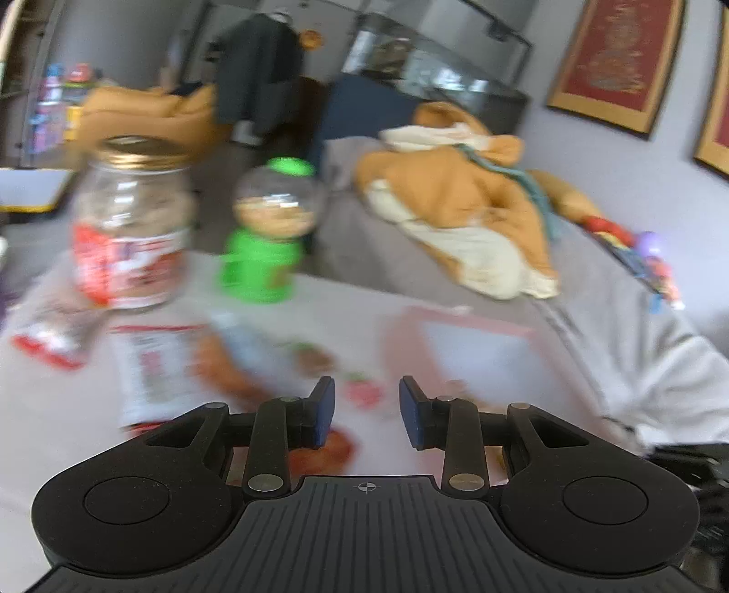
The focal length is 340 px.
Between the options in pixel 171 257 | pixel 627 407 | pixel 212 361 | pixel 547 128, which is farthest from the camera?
pixel 547 128

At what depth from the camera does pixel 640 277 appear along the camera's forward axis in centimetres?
76.3

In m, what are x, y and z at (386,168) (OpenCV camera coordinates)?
(0.065, -0.428, 1.036)

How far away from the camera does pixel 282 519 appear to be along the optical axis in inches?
1.97

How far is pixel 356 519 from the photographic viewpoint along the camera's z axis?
51 mm

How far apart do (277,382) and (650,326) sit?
37.92 inches

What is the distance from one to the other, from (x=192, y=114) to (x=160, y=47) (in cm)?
304.7

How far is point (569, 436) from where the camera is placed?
0.072 meters

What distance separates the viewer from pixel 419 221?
1.011 meters

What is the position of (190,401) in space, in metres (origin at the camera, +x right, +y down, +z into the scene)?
(-0.117, 0.067, 0.201)

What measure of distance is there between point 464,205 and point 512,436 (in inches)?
37.82

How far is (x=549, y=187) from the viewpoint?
3.613 feet

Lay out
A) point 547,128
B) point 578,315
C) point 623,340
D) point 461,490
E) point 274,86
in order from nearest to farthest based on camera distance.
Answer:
point 461,490, point 623,340, point 578,315, point 274,86, point 547,128

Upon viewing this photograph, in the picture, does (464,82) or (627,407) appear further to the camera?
(464,82)

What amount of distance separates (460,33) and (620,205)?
1933 mm

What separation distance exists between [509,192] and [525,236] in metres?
0.251

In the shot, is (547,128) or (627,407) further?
(547,128)

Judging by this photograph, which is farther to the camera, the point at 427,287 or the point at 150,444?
the point at 427,287

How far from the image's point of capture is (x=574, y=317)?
937mm

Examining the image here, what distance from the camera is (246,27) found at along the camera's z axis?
2.862 feet

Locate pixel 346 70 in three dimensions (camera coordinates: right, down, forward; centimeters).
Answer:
(-9.0, -108.1, 133.5)

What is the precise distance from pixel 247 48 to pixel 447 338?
1.204m

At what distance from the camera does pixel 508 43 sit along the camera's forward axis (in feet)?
5.174
